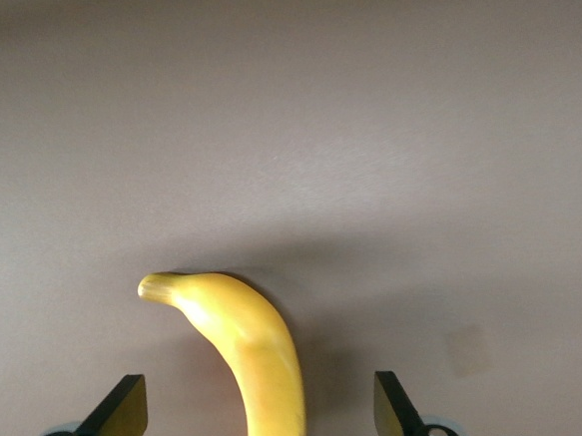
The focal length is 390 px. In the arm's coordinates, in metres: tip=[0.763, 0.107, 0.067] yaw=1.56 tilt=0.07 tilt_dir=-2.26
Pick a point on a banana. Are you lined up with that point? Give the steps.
Banana: at (260, 366)
Going straight down, the gripper lands at: (273, 345)
Gap right in the image ≈ -0.007 m
Gap up in the image ≈ -0.011 m
Image right, in the arm's axes = (cos(yaw), sin(yaw)) = (cos(1.56), sin(1.56)) = (0.011, 1.000)
Image up, in the arm's axes = (-sin(yaw), cos(yaw)) = (-1.000, 0.011)
Move = gap right × image right + gap up × image up = -0.007 × (0.011, 1.000) + (-0.011) × (-1.000, 0.011) = (0.011, -0.007) m
New position = tip + move = (0.763, 0.107) + (0.011, -0.007) = (0.774, 0.100) m
Length of the move = √(0.011² + (-0.007)²) = 0.013 m
Lined up (within 0.02 m)? 0.013 < 0.02, so yes
